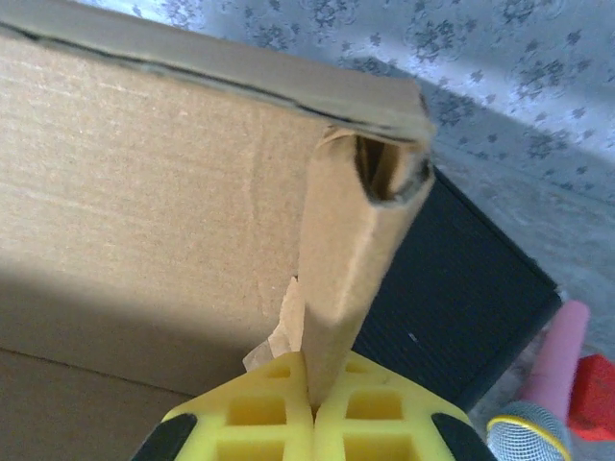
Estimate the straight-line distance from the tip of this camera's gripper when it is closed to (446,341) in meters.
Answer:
0.192

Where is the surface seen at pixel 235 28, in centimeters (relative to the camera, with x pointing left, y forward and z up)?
(8.6, 43.8, 23.9)

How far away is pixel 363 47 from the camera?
412 millimetres

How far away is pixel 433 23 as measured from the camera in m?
0.371

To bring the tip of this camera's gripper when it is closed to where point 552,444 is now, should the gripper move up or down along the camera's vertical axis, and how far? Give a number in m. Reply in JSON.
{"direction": "down", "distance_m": 0.107}

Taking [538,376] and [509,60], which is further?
[509,60]

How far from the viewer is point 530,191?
1.443 ft

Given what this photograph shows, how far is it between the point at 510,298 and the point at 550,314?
3.4 cm

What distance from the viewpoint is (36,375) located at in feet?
0.535

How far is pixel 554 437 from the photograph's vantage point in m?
0.250

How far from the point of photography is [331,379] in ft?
0.247

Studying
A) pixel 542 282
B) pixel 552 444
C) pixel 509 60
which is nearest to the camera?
pixel 552 444

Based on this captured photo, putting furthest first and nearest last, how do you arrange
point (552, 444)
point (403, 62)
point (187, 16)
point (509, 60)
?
1. point (187, 16)
2. point (403, 62)
3. point (509, 60)
4. point (552, 444)

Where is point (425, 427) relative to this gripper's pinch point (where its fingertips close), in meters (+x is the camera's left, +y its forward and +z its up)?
(-0.017, -0.034, 0.004)

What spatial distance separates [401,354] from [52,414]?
19.3 cm

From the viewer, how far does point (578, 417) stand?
28.7 centimetres

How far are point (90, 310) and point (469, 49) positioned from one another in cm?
40.7

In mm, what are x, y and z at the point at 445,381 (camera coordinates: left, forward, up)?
(-88, 242, -98)

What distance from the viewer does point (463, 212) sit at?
1.042ft

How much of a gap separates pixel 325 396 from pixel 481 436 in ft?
0.947

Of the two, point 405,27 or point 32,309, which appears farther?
point 405,27

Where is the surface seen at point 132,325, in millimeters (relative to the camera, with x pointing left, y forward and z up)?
(66, 139, -35)

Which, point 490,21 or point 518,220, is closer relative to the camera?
point 490,21

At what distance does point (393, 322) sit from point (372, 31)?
0.308m

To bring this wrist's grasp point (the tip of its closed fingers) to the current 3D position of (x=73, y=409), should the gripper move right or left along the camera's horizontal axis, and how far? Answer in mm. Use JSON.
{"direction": "left", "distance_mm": 106}

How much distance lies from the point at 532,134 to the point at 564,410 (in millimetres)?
301

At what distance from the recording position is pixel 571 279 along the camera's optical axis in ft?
1.264
